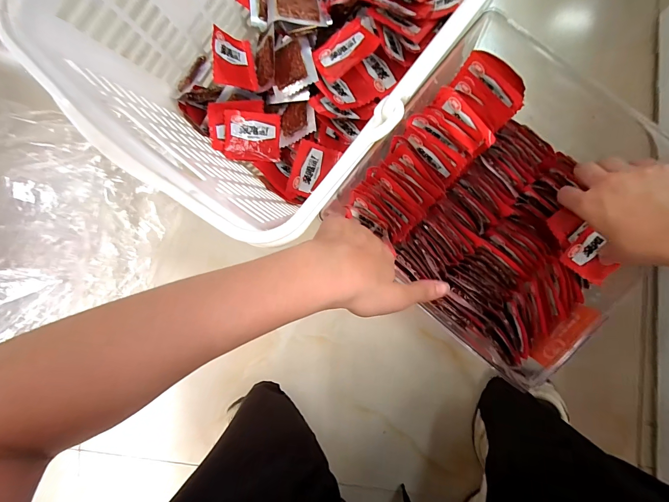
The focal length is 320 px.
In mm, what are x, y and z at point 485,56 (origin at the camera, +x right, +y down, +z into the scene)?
(151, -194, 324)

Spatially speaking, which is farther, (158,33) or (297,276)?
(158,33)

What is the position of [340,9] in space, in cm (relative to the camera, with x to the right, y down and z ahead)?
(0.7, -28.6, 38.6)

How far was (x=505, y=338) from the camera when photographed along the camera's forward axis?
378 mm

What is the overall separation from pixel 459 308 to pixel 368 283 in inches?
7.84

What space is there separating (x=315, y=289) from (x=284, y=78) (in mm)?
298

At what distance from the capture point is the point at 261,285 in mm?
204

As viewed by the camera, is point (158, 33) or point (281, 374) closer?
point (158, 33)

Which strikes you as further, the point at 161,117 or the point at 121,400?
the point at 161,117

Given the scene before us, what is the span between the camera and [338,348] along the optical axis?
1.545ft

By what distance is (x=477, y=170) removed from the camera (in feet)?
1.264

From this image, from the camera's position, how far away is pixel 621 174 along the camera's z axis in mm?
285

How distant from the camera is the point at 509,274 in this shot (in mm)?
385

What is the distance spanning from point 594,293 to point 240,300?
0.378 meters

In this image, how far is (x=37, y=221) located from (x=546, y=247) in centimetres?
68.9

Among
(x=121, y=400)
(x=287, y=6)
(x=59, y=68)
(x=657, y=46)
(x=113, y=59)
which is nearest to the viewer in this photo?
(x=121, y=400)

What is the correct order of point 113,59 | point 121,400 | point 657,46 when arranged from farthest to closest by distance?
point 657,46, point 113,59, point 121,400

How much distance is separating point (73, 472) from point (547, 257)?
2.420ft

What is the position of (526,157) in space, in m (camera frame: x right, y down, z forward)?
(0.222, -0.108, 0.377)

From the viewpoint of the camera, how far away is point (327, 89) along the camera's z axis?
0.379 meters

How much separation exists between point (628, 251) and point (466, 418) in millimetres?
290

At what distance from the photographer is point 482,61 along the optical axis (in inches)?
12.84

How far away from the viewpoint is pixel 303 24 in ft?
1.247
